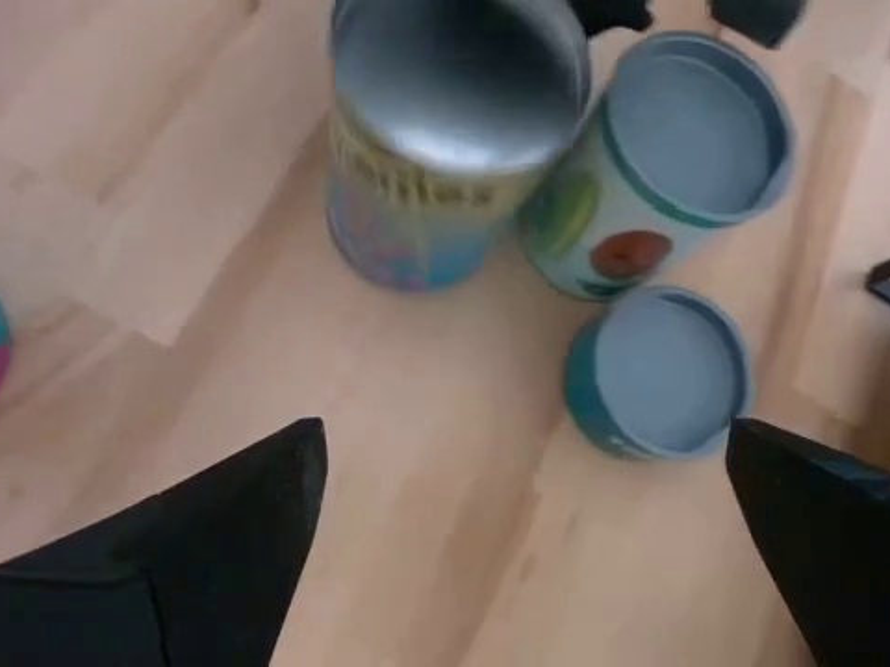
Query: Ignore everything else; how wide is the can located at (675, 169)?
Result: 57 mm
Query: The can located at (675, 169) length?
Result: 102 mm
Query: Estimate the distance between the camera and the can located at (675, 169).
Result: 182 mm
